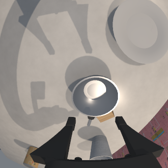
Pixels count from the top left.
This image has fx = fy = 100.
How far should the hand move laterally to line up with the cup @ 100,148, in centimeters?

2.4 cm to the right

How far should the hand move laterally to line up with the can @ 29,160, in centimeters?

28.1 cm to the left

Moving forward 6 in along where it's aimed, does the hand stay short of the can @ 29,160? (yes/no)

no

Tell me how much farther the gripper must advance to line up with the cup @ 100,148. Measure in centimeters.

about 8.6 cm

